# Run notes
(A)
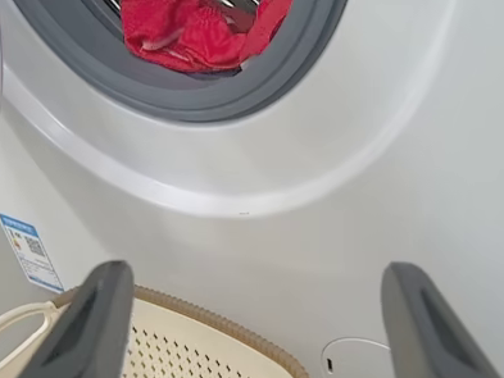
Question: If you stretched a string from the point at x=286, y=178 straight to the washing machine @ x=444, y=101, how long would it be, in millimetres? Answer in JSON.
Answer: {"value_mm": 158}

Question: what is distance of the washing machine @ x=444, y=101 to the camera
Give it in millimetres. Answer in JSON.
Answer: {"value_mm": 379}

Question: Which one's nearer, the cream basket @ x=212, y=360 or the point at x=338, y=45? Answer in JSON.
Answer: {"value": "point at x=338, y=45"}

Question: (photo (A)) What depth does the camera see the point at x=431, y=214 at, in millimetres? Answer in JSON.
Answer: {"value_mm": 427}

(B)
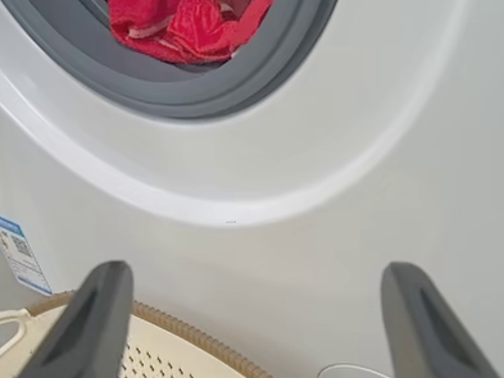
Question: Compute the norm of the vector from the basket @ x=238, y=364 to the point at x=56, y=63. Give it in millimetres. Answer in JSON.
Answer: {"value_mm": 292}

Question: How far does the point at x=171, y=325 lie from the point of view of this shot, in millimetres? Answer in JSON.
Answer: {"value_mm": 539}

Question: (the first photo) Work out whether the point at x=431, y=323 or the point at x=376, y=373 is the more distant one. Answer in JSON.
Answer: {"value": "point at x=376, y=373"}

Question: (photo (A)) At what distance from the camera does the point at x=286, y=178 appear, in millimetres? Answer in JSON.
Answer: {"value_mm": 505}

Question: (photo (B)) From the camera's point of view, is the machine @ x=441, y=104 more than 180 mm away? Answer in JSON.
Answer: {"value": true}

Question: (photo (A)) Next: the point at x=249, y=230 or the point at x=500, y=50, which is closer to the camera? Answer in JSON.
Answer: {"value": "point at x=500, y=50"}

